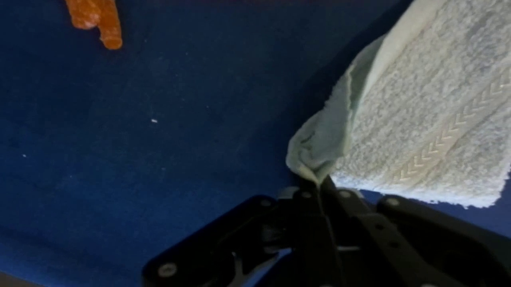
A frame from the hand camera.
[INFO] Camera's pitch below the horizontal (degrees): 74
